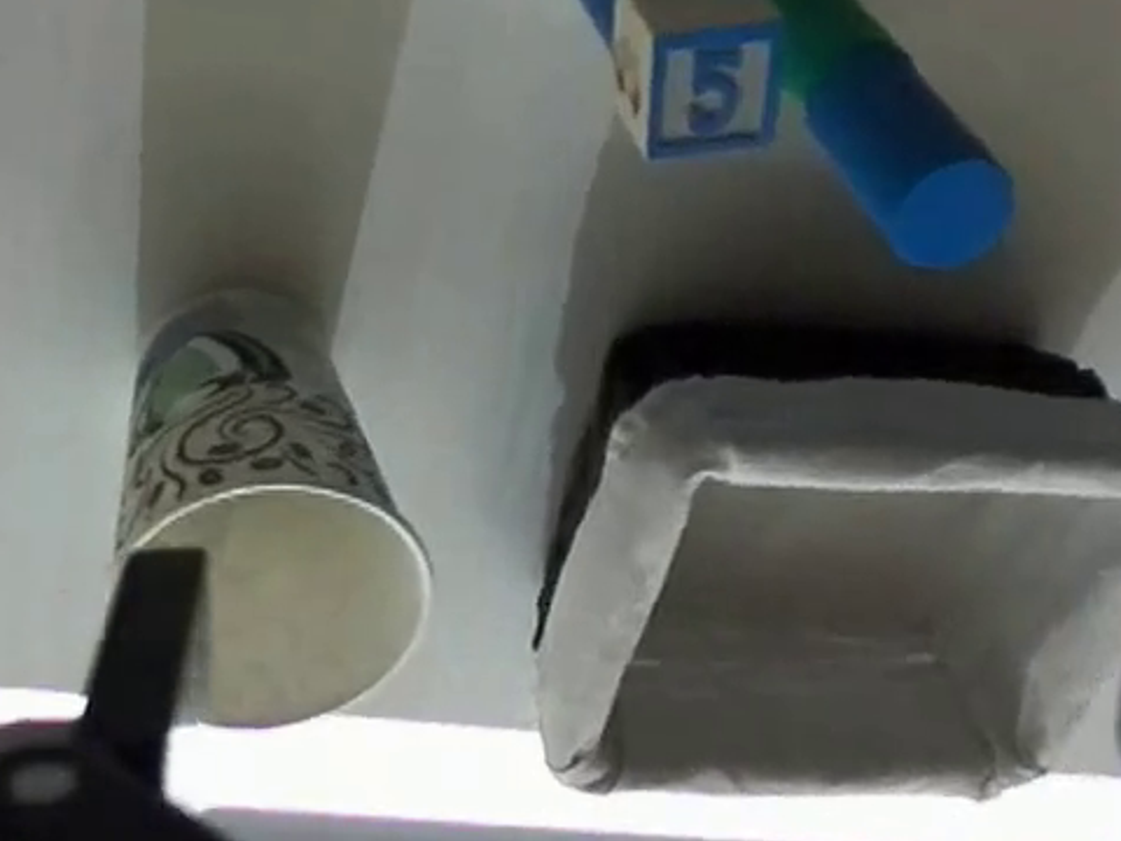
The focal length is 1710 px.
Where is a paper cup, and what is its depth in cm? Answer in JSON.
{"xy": [251, 484], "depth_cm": 42.4}
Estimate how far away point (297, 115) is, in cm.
48.9
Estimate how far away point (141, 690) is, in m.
0.129
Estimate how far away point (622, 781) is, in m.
0.548
